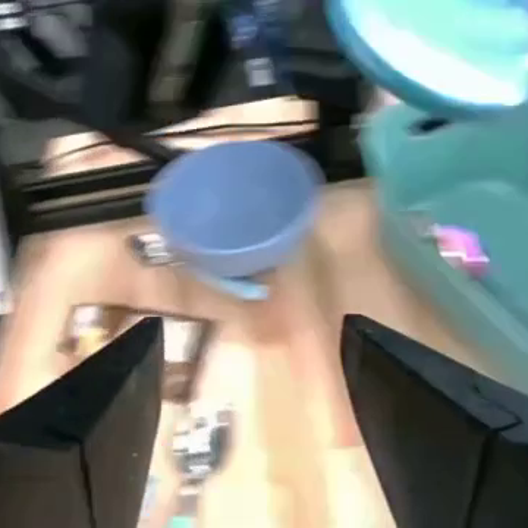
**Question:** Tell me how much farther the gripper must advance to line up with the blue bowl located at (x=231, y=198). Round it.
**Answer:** Approximately 0.38 meters

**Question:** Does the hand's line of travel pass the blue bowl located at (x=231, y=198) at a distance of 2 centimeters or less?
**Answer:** Nope

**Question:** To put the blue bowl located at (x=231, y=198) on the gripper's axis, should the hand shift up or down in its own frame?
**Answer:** Down

